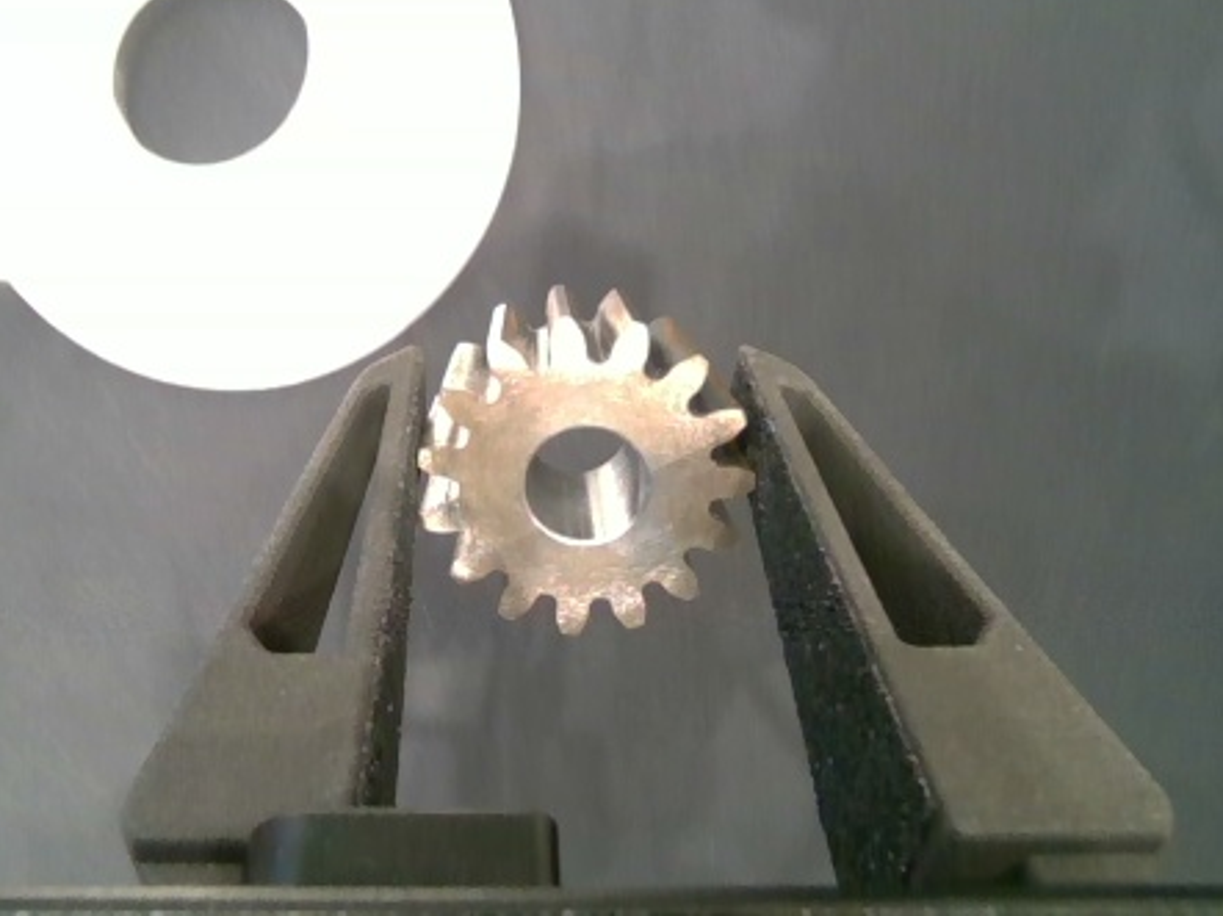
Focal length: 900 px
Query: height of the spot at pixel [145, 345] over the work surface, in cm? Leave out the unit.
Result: 0.0
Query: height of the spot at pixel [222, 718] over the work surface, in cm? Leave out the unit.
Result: 15.0
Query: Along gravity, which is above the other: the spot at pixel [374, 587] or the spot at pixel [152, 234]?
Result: spot at pixel [374, 587]
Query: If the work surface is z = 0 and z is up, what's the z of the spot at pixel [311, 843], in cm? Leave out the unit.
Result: 16.1
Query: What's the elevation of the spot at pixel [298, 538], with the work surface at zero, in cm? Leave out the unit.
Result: 13.0
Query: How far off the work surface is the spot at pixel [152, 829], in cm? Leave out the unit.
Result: 15.7
